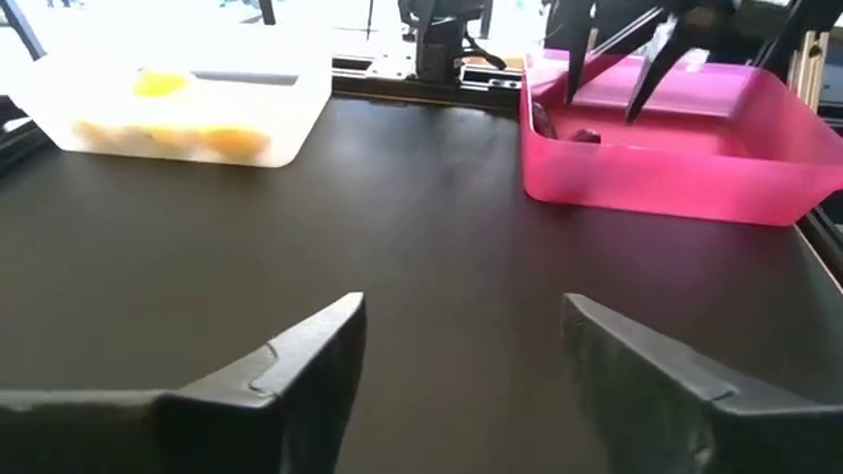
How far across, left or right, is the pink basket at (x=761, y=179) from the jaws?
1. 24.9 cm left
2. 24.9 cm right
2
